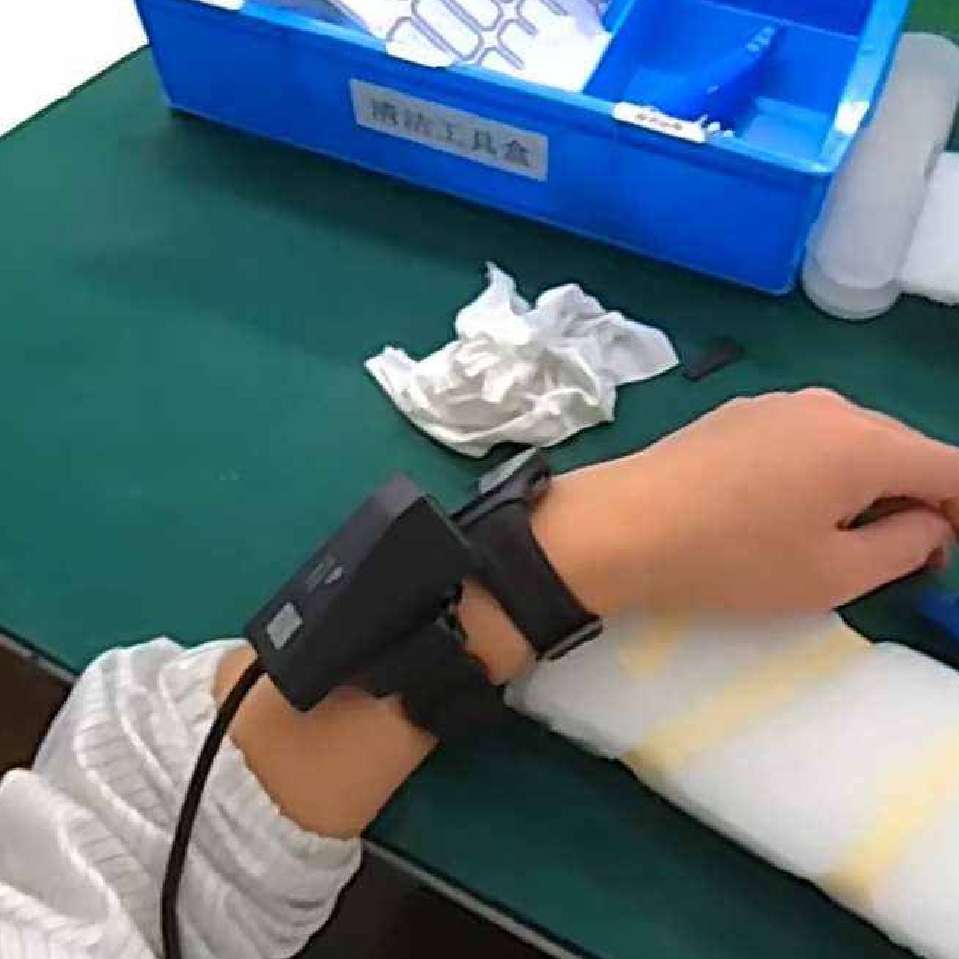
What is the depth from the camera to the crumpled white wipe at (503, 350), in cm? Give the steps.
Opposite edges: (367, 370), (678, 360)
Physical span across the view ≈ 13.5 cm
Apparent span = √((678 - 367)² + (370 - 360)²) = 311 px
Focal length ≈ 1130 px
Depth = focal length × physical span / apparent span = 1130 × 13.5 / 311 = 49.1 cm
